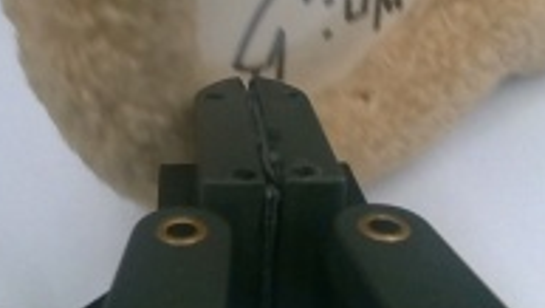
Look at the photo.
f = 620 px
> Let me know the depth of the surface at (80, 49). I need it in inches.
Roughly 3.3 in.
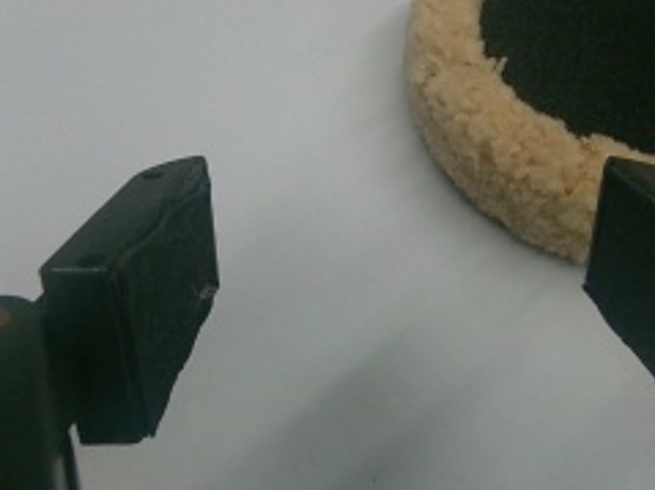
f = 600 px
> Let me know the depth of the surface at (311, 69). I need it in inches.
Roughly 7.9 in.
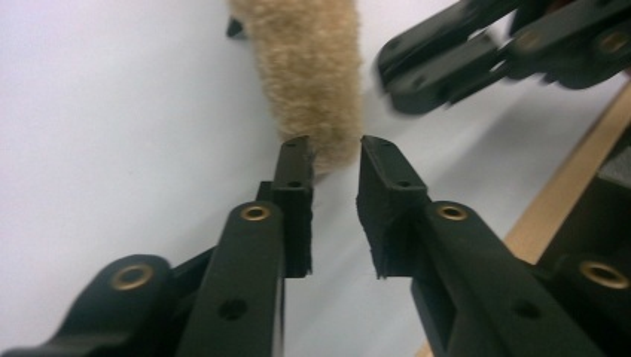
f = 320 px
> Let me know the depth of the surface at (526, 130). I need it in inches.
Roughly 9.0 in.
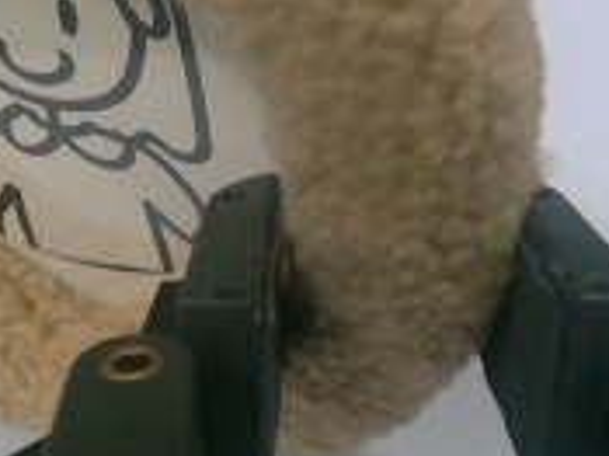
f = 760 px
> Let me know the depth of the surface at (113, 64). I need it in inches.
Roughly 3.9 in.
